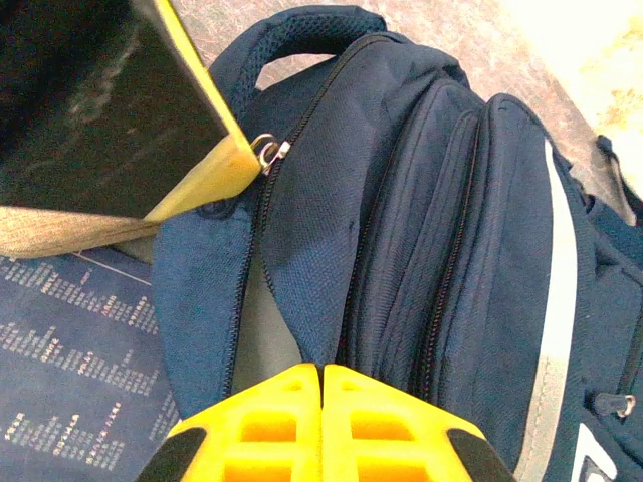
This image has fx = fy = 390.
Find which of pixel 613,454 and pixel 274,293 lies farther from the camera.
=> Pixel 613,454.
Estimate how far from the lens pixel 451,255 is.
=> 15.5 centimetres.
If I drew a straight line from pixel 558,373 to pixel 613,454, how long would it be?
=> 11.7 centimetres.
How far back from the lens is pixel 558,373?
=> 16.9 centimetres.
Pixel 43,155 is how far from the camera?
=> 8.3 centimetres.
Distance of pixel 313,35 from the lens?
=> 19.1 centimetres.
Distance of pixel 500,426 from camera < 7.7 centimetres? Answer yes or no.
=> No.
